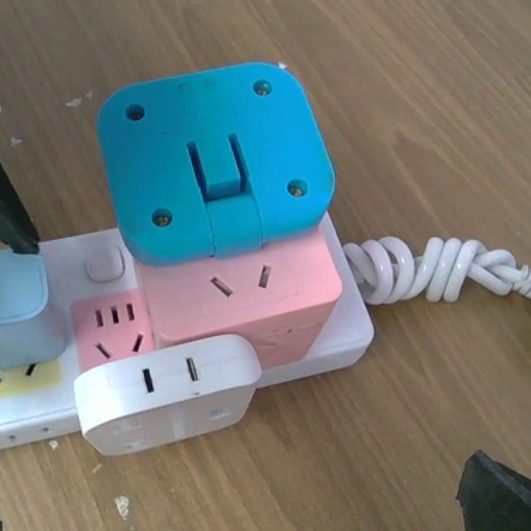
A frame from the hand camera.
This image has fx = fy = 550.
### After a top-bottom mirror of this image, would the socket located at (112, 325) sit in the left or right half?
left

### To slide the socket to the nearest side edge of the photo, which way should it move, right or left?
left

